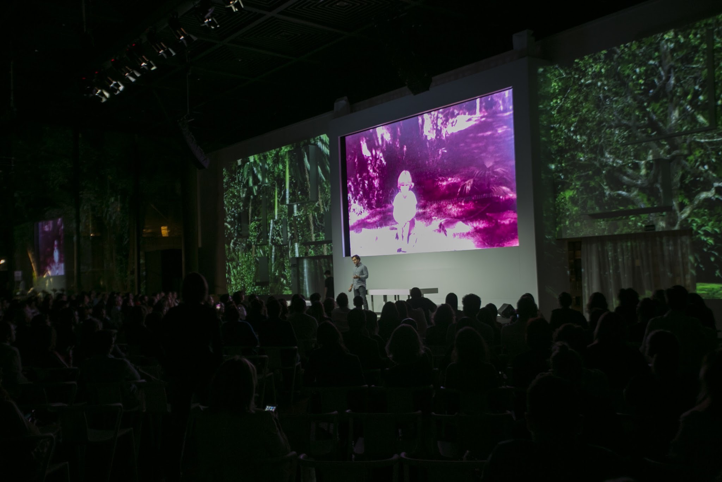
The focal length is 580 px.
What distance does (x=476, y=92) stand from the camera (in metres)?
10.5

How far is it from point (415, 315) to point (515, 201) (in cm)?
415

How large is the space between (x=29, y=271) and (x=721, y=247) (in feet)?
50.9

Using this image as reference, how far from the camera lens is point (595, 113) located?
370 inches

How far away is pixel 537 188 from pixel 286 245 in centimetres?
797

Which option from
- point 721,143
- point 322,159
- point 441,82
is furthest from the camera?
point 322,159

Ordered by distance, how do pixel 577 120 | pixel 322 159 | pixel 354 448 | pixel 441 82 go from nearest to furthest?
pixel 354 448 < pixel 577 120 < pixel 441 82 < pixel 322 159

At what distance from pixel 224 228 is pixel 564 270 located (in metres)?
11.5

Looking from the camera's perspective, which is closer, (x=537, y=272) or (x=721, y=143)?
(x=721, y=143)

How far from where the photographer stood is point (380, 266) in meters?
12.6

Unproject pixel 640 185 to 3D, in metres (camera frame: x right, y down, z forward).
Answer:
(4.32, -0.85, 8.91)

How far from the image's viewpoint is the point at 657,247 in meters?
8.73

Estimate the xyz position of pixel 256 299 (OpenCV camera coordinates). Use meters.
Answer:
(-1.32, 0.74, 7.30)

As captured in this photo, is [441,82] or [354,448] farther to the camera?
[441,82]

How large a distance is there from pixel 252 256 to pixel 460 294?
7.85 m

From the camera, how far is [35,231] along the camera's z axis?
50.0ft

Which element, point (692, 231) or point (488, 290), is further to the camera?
point (488, 290)

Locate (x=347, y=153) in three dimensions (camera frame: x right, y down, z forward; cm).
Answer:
(-31, -201, 1332)

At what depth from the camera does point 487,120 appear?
10406mm

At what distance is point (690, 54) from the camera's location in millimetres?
8273

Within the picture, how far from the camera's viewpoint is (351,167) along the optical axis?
13.2 metres

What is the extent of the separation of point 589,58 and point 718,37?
1.92 meters

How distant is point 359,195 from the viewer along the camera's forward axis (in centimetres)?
1294
